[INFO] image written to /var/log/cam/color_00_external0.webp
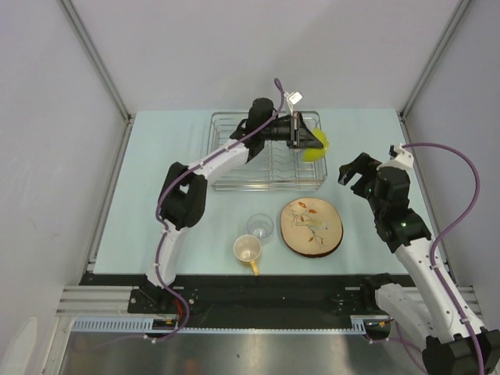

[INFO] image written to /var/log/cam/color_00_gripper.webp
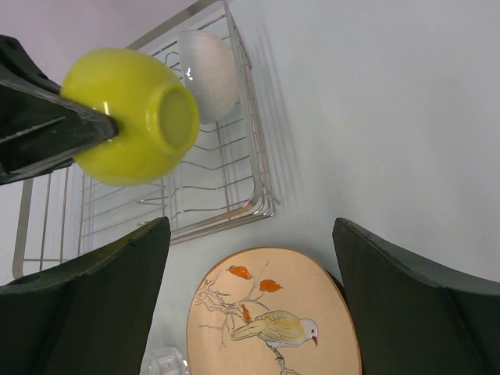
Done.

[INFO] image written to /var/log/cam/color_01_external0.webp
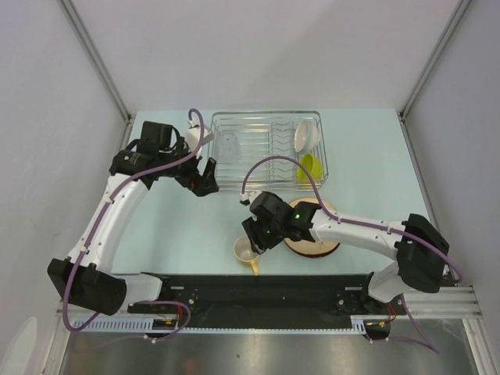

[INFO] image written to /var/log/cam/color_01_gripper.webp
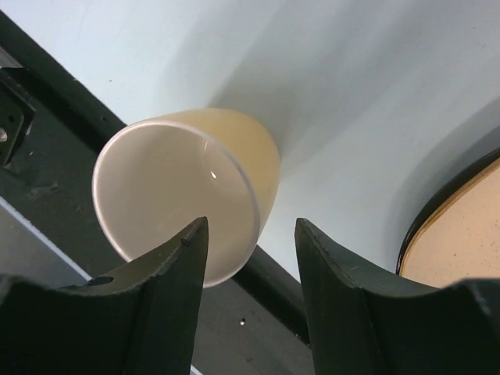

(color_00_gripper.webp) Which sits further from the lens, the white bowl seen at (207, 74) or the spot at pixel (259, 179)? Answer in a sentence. Comparing how far the spot at pixel (259, 179) and the white bowl seen at (207, 74) are from the camera, the farther is the white bowl seen at (207, 74).
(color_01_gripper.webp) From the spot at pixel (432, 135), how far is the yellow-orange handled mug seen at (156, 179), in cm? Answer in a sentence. The straight-line distance between the spot at pixel (432, 135) and the yellow-orange handled mug seen at (156, 179) is 16.9 centimeters.
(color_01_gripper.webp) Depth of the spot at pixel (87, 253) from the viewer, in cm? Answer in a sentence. The depth of the spot at pixel (87, 253) is 30.1 centimeters.
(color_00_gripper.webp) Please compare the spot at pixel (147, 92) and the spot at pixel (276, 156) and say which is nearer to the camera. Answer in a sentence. Depth-wise, of the spot at pixel (147, 92) and the spot at pixel (276, 156), the nearer is the spot at pixel (147, 92).
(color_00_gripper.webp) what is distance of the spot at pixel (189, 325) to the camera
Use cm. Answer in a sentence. The estimated depth of the spot at pixel (189, 325) from the camera is 36.4 centimeters.
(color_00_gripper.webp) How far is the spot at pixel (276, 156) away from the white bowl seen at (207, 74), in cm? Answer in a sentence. The white bowl seen at (207, 74) lies at a distance from the spot at pixel (276, 156) of about 13.6 centimeters.
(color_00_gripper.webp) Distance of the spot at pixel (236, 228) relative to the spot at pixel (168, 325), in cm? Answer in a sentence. The segment joining the spot at pixel (168, 325) and the spot at pixel (236, 228) has a length of 16.5 centimeters.
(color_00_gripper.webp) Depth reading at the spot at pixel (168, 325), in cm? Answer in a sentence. Relative to the camera, the spot at pixel (168, 325) sits at a depth of 42.0 centimeters.
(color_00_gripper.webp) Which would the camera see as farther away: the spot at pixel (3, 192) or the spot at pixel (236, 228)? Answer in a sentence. Of the spot at pixel (3, 192) and the spot at pixel (236, 228), the one sitting further away is the spot at pixel (3, 192).
